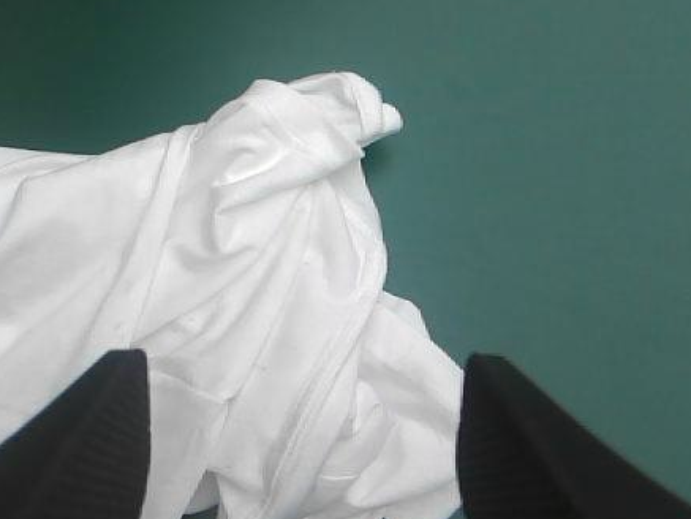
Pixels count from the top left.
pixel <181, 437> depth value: 346 mm
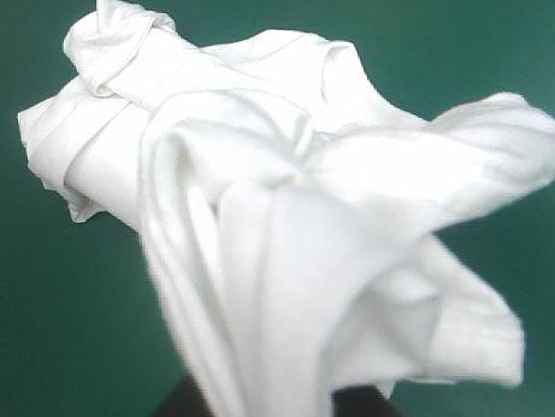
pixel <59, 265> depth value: 367 mm
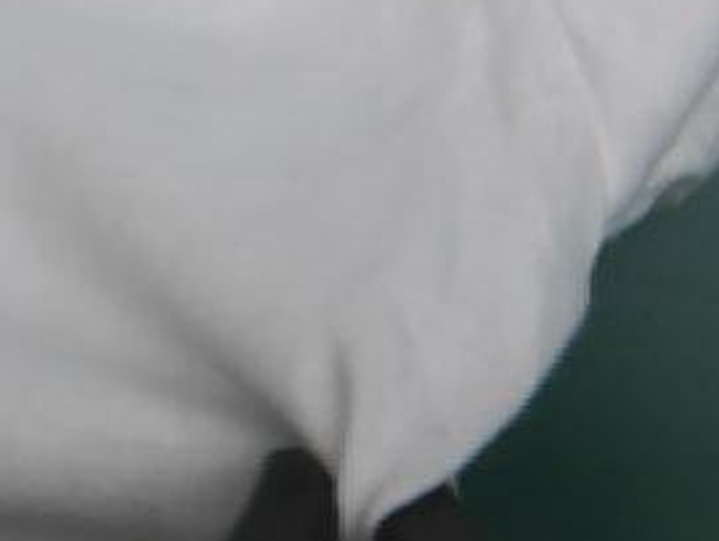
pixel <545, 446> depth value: 225 mm
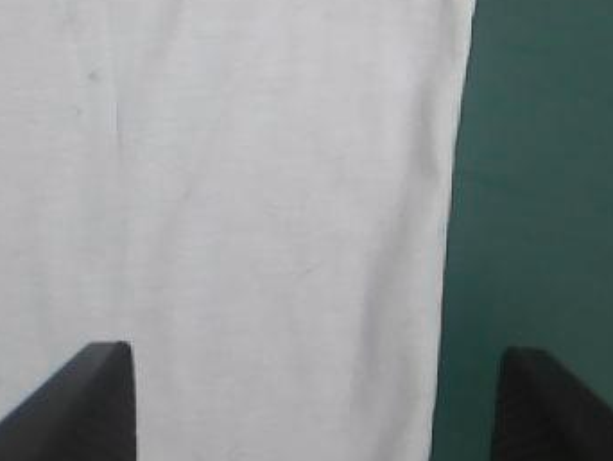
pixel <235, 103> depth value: 327 mm
